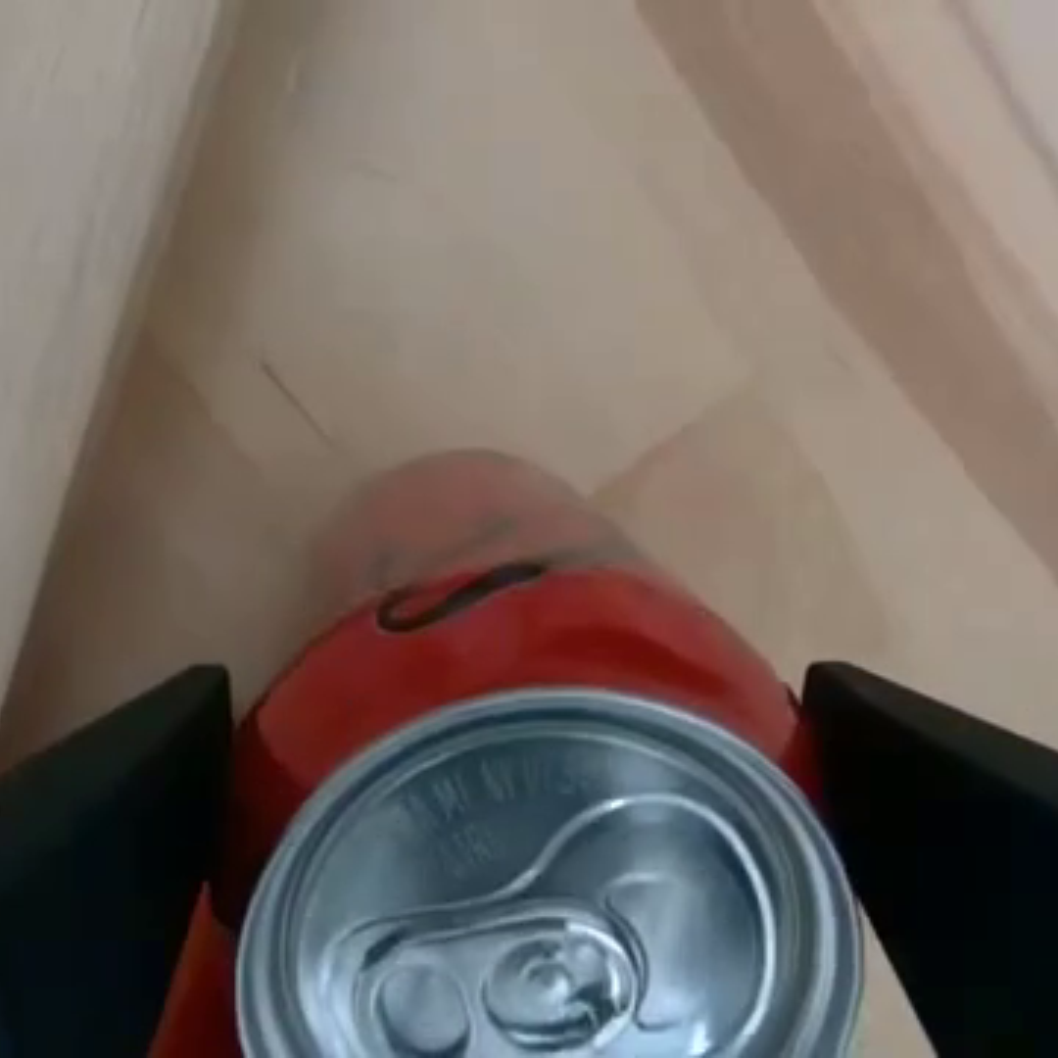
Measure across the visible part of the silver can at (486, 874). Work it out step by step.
True size ≈ 4.9 cm
Edge pixels: (265, 874), (841, 874)
Size in the image = 841 - 265 = 576 px
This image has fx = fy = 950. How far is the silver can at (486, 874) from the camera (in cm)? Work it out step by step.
Depth = focal length × true size / size in the image = 950 × 4.9 / 576 = 8.1 cm
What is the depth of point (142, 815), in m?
0.08
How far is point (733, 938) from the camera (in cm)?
8.0
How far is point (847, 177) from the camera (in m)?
0.18
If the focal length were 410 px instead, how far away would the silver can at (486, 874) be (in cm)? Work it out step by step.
Depth = focal length × true size / size in the image = 410 × 4.9 / 576 = 3.5 cm
